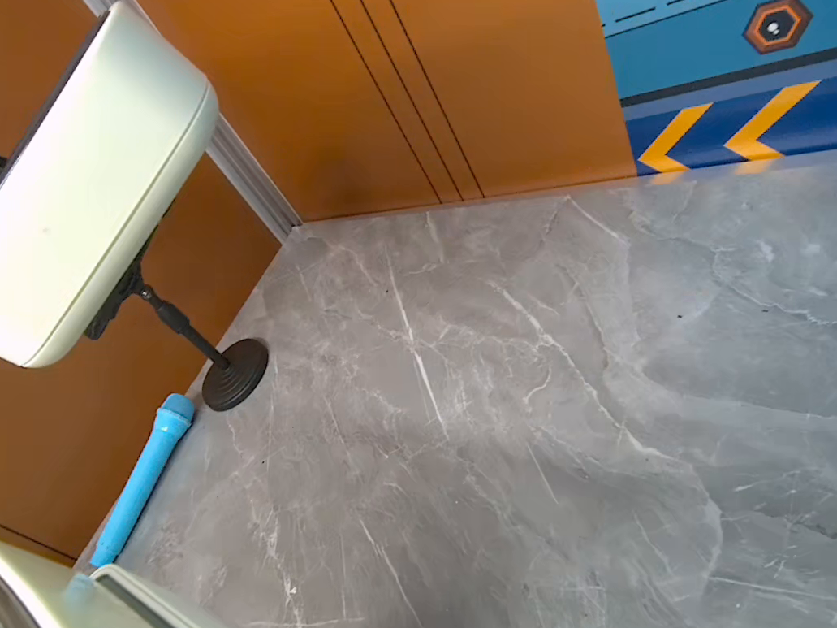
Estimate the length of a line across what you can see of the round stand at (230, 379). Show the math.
Real size ≈ 11.4 cm
Endpoints: (208, 407), (260, 342)
Apparent size = √((260 − 208)² + (407 − 342)²) = 83 px
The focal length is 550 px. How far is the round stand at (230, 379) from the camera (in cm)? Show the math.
Depth = focal length × real size / apparent size = 550 × 11.4 / 83 = 75.5 cm
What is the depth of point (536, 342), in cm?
55.2
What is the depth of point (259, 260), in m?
0.99
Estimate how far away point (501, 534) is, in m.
0.46
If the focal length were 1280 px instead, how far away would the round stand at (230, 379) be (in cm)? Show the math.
Depth = focal length × real size / apparent size = 1280 × 11.4 / 83 = 175.8 cm
